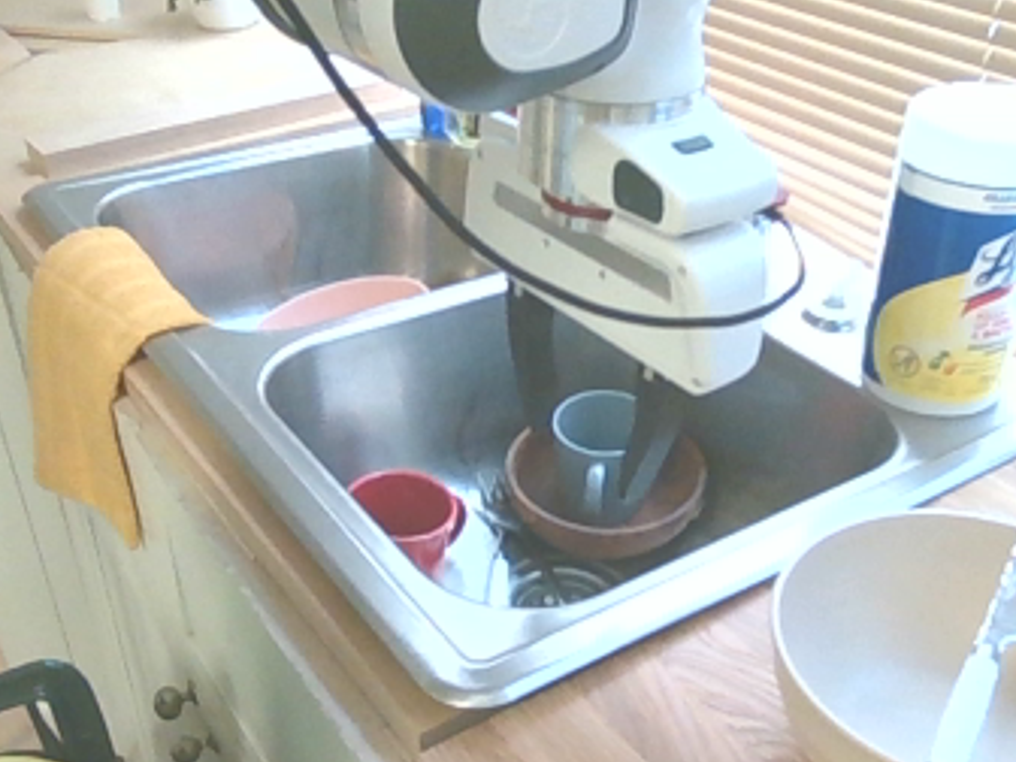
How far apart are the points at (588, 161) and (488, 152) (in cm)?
11.1
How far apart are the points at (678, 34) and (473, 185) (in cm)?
17.0
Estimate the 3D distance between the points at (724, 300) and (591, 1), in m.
0.14
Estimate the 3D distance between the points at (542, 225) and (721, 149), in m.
0.12
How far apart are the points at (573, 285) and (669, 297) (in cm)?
7.3
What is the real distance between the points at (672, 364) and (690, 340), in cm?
2.1
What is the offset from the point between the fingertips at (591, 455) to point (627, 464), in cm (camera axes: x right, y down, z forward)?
1.6, 0.6, -4.6
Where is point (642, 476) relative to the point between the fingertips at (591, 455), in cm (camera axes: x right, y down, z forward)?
2.5, 1.3, -4.5
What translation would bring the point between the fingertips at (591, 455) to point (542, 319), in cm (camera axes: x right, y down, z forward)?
-2.9, -7.6, -2.0
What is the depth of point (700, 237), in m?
0.53
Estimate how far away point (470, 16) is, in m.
0.44
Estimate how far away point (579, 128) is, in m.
0.53
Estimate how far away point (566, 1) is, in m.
0.45
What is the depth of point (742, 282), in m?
0.54
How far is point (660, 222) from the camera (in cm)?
52.0
